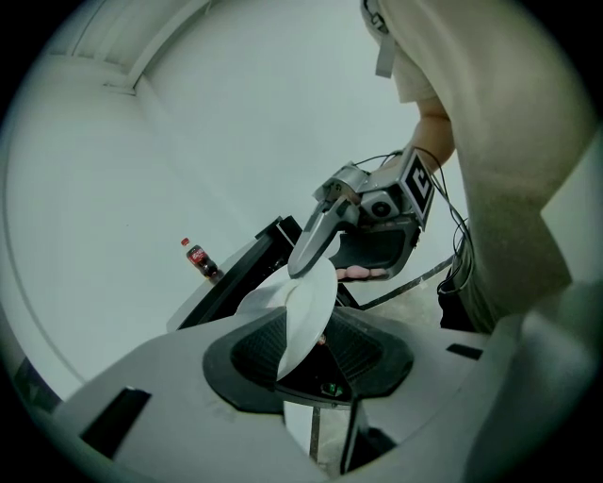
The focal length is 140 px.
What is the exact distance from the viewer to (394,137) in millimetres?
559

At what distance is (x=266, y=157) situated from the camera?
649 mm

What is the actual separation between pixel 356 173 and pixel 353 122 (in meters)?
0.670

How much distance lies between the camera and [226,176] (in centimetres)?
69.7

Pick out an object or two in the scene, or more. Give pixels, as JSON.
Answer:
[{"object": "plate", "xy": [303, 316]}]

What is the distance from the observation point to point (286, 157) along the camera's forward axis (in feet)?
2.118

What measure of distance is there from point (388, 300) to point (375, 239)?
1.163 metres

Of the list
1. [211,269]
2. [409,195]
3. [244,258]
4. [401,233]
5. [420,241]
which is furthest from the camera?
[420,241]

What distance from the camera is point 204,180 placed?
2.314ft

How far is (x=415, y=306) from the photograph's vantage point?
0.842m

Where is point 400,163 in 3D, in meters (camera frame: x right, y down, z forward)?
(0.085, -0.069, 0.103)

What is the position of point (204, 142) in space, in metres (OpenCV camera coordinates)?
(-0.560, -0.554, 0.611)

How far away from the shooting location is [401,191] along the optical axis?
10.8cm

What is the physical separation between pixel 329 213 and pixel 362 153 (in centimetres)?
66.9

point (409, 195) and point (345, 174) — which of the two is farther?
point (345, 174)

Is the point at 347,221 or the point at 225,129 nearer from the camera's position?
the point at 347,221

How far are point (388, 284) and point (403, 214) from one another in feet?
3.448

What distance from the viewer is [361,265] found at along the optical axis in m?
0.133
